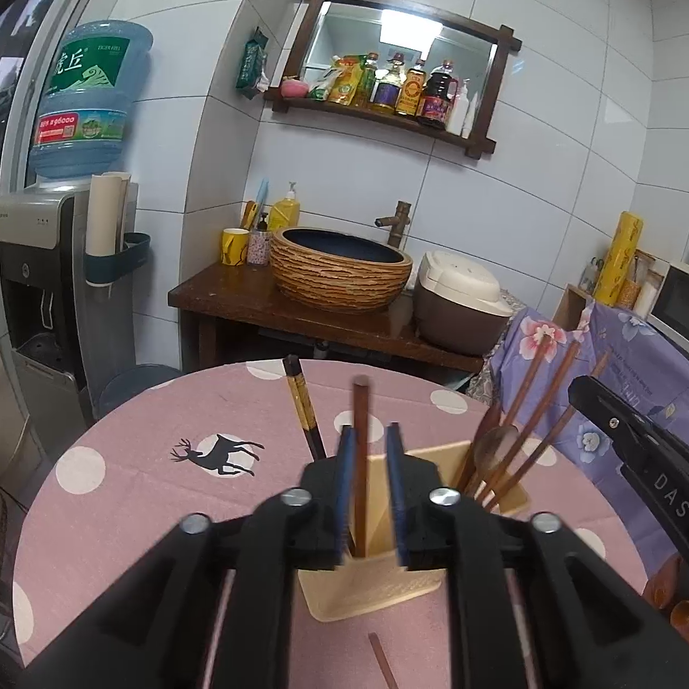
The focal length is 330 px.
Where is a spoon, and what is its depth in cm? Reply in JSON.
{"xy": [491, 446], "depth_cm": 22.4}
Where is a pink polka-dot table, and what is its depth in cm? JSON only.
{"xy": [154, 463], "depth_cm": 30.3}
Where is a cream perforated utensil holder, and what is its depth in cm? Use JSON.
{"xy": [375, 587], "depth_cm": 18.8}
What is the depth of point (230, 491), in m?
0.312
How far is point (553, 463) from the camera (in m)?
0.481
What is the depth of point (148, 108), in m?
0.516
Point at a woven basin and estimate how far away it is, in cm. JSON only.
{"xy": [340, 268], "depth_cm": 71.2}
